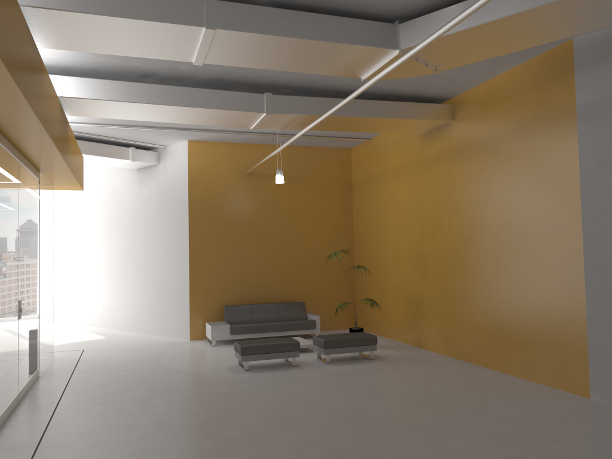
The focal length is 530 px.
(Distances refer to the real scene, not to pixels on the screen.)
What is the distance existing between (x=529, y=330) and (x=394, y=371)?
2.09 meters

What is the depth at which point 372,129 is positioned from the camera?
376 inches

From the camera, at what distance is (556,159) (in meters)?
6.97

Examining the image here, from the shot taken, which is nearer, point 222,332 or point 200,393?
point 200,393

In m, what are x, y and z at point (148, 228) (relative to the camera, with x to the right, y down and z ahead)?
(-3.86, -0.04, 13.00)

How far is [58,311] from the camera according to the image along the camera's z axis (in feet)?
53.1

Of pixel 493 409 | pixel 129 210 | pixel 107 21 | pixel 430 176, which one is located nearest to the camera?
pixel 107 21

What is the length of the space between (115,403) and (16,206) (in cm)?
284

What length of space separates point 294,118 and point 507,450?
561 centimetres

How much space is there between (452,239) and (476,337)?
170cm

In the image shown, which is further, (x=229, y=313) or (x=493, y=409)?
(x=229, y=313)

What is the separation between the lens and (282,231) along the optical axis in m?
12.6

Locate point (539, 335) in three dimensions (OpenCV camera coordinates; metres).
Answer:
(3.21, 1.46, 7.28)

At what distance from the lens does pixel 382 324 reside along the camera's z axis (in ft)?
38.5

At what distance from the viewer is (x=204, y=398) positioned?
6910 millimetres

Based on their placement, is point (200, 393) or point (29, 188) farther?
point (29, 188)

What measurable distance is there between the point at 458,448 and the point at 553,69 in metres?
5.00

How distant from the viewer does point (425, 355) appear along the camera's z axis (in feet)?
31.2

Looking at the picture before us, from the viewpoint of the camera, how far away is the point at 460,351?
29.5 ft

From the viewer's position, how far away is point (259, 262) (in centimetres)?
1241

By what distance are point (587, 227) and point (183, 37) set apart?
5.24 metres

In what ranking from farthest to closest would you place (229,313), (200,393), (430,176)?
(229,313) → (430,176) → (200,393)

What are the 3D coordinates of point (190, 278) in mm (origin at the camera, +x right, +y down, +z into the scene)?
(-2591, 1091, 11875)
